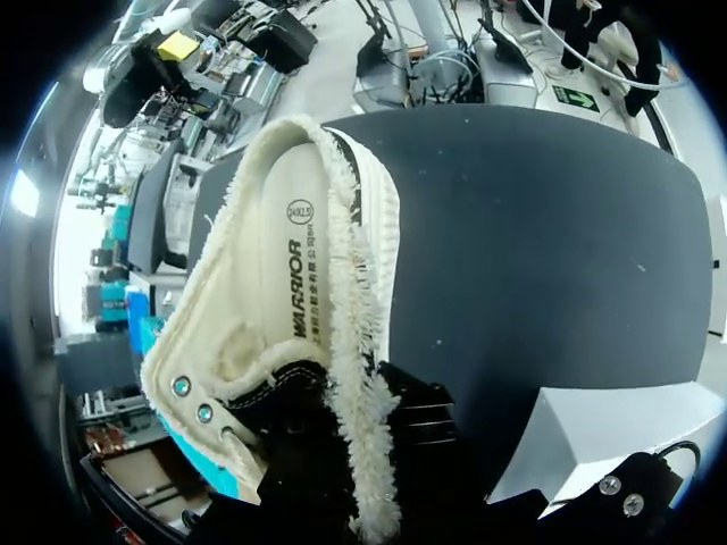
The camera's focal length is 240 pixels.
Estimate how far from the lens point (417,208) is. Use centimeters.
around 27.7 cm

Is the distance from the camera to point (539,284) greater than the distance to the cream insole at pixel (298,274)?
yep

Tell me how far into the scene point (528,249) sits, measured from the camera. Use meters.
around 0.222 m

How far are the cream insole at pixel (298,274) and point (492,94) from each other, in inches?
around 41.4 in

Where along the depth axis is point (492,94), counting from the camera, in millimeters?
around 655 mm

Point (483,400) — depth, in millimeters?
around 235 mm

